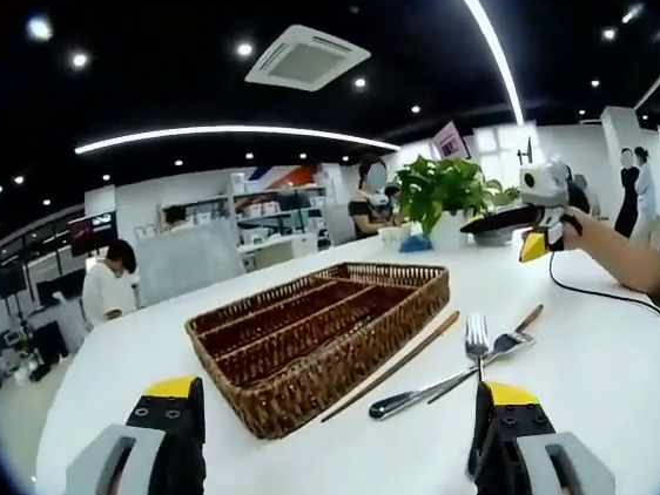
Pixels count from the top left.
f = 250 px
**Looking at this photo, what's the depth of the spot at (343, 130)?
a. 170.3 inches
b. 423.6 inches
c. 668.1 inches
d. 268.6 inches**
a

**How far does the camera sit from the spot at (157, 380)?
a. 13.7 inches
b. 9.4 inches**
b

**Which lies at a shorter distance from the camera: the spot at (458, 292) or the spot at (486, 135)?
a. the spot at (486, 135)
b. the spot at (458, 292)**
b

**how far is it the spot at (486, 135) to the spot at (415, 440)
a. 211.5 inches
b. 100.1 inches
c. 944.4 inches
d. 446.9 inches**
a

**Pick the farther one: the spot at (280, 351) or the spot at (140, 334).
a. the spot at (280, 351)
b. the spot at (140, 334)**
b

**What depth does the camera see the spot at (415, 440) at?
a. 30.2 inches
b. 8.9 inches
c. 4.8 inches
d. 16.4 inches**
c

